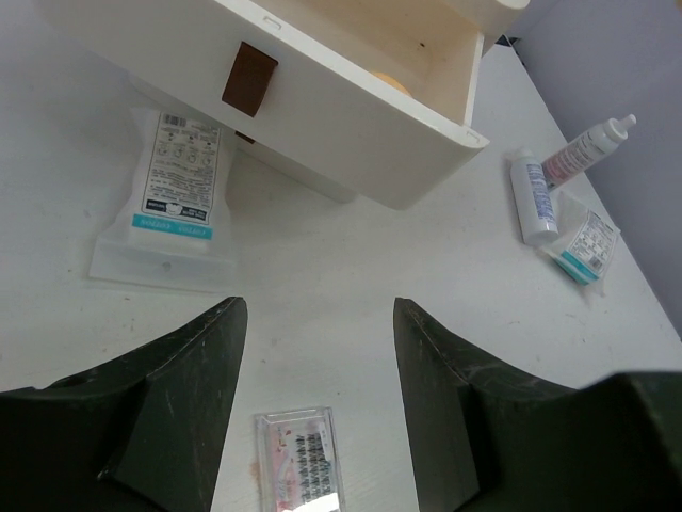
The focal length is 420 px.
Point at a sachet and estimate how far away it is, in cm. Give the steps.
Position in the image: (179, 181)
Opposite edges: (159, 286), (190, 120)
Apparent span = sqrt((190 - 159)^2 + (286 - 120)^2) = 169 px
True span: about 15.2 cm
Depth = focal length * true span / apparent span = 420 * 15.2 / 169 = 37.8 cm
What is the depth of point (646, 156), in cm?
71.2
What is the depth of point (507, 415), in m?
0.052
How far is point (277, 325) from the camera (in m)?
0.380
